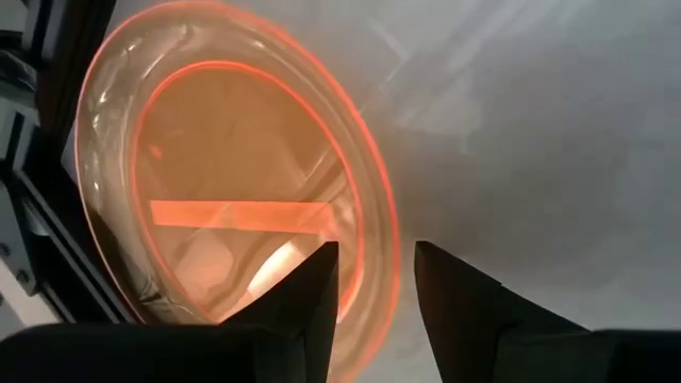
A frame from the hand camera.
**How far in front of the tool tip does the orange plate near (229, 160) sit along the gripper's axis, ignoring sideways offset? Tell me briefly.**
The orange plate near (229, 160): 0.035 m.

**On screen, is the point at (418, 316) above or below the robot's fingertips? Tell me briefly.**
In the camera image, the point at (418, 316) is below the robot's fingertips.

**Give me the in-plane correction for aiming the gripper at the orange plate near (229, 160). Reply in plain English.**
0.055 m to the left and 0.022 m up to line up with the orange plate near (229, 160).

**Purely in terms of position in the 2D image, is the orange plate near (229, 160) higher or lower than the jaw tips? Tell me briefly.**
In the 2D image, the orange plate near (229, 160) appears higher than the jaw tips.

